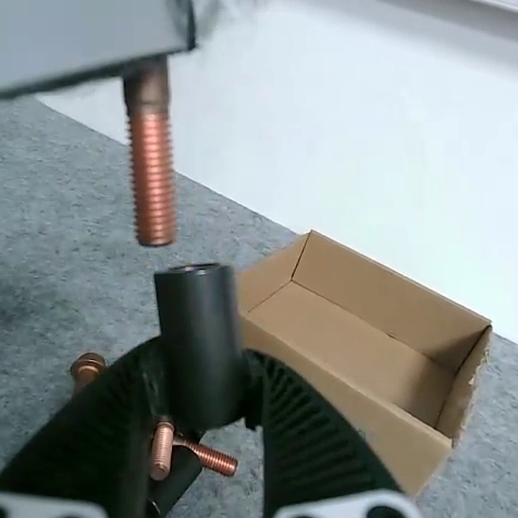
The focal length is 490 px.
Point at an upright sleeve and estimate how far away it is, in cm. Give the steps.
Position in the image: (196, 337)
Edges: (164, 352), (238, 344)
Apparent size = √((238 − 164)² + (352 − 344)²) = 74 px
True size ≈ 1.8 cm
Distance from the camera = focal length × true size ÷ apparent size = 490 × 1.8 ÷ 74 = 11.9 cm
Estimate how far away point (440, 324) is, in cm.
35.8
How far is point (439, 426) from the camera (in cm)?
30.5
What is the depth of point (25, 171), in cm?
48.1
